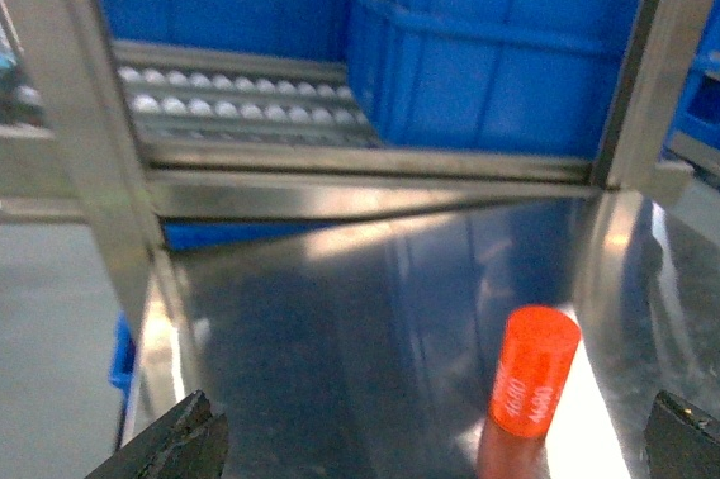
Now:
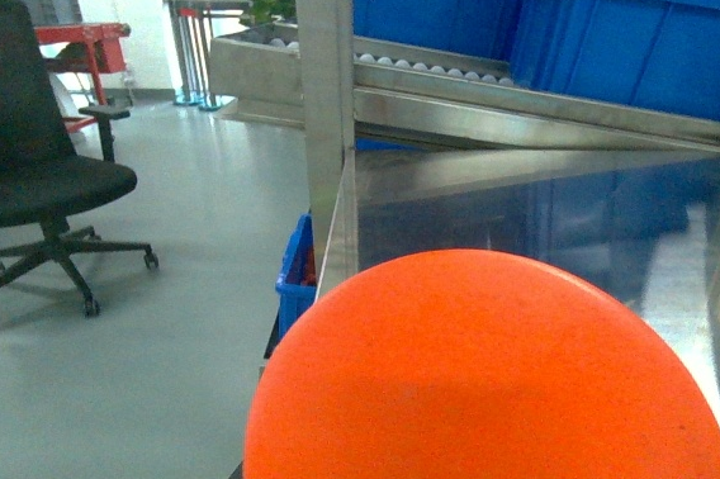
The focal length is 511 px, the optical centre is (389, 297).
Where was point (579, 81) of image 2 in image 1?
[420, 126]
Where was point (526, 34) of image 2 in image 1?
[359, 52]
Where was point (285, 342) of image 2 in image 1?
moved
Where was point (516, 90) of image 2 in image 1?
[349, 149]
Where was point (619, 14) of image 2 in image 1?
[452, 54]
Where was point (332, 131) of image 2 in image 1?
[130, 233]
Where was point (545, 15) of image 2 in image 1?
[374, 43]
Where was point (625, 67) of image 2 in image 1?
[466, 108]
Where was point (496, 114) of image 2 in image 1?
[329, 187]
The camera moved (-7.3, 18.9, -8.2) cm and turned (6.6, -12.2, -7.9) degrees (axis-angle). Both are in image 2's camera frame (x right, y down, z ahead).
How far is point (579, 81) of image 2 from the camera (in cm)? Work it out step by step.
In image 1: (420, 126)
Lens distortion: small
Without the rotation = (420, 126) rotated by (-6.6, 12.2, 7.9) degrees = (549, 197)
Disparity in y = 197 - 81 = 116 px
Pixels from centre = 197 - 297 = -100 px
Depth = (focal length · move down - pixels from centre · move ahead) / disparity = (511 · 18.9 - (-100) · (-8.2)) / 116 = (9657.9 - 820) / 116 = 8837.9 / 116 = 76.2 cm
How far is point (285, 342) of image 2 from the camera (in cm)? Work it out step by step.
In image 1: it moved, so can't triangulate
Estimated depth ≈ 7.7 cm
